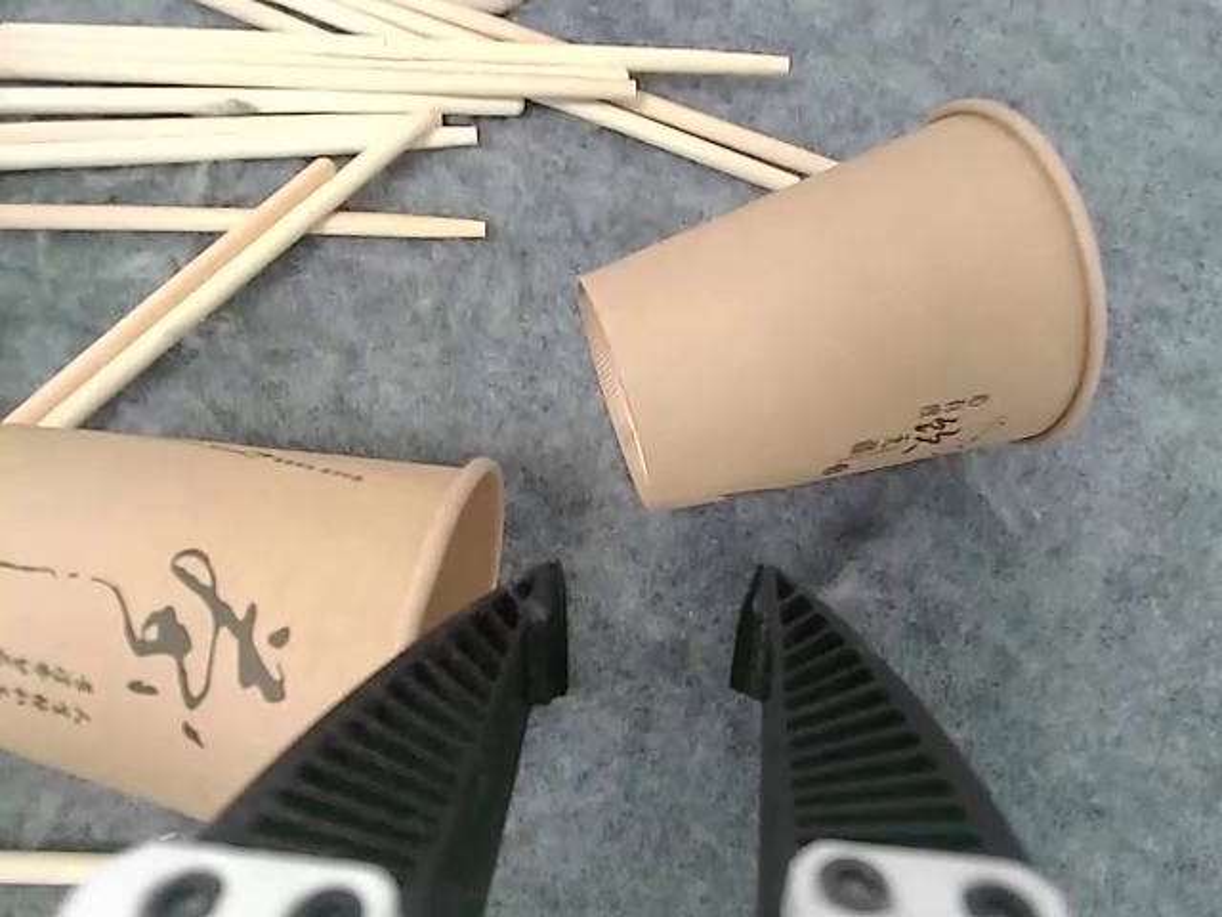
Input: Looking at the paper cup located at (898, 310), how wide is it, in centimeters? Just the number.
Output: 5.9
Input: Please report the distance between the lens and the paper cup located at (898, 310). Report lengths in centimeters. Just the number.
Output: 15.6
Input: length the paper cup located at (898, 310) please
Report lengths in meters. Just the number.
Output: 0.104
